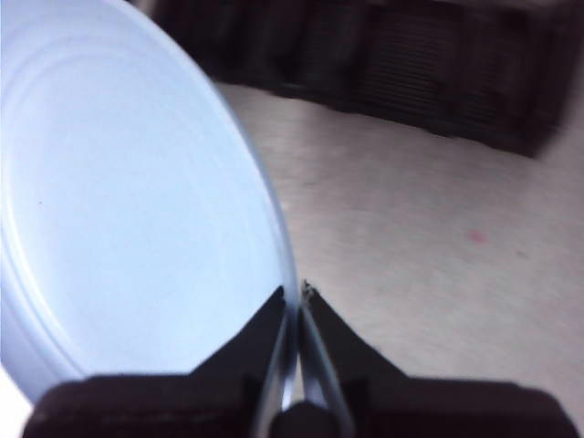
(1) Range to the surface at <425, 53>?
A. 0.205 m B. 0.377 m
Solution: B.
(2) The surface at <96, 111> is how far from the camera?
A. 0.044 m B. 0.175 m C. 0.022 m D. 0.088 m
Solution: B.
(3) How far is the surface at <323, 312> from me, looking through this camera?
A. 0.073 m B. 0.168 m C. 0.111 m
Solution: C.
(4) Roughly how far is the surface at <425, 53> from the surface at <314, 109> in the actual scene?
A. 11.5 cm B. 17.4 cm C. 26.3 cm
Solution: A.
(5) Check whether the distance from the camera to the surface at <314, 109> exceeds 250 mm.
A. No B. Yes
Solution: B.
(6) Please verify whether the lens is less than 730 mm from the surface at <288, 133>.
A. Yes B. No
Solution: A.
